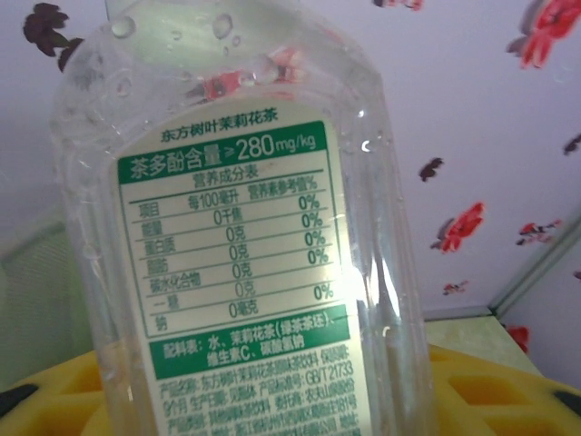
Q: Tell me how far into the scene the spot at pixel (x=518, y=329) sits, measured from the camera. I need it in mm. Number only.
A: 835
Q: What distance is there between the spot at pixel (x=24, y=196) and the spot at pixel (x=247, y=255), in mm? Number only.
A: 433
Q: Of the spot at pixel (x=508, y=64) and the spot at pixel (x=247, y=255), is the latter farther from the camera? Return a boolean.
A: false
